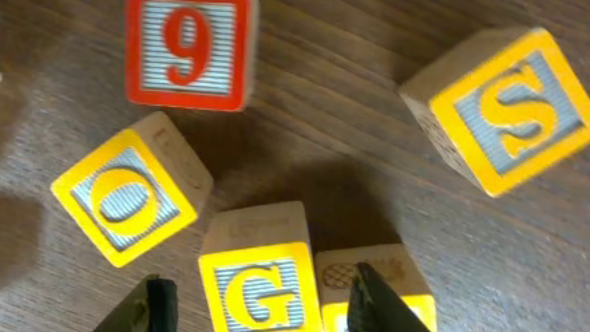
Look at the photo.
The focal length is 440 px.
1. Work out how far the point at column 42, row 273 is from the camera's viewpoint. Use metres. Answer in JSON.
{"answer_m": 0.154}
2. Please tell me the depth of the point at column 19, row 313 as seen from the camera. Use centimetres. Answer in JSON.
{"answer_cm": 15.9}
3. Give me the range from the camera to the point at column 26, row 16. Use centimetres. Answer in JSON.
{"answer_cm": 12.8}
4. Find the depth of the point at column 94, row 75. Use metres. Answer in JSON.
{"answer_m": 0.134}
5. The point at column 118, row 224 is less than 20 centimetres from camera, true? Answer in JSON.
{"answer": true}
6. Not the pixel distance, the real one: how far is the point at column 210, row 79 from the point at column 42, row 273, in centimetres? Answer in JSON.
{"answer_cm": 10.7}
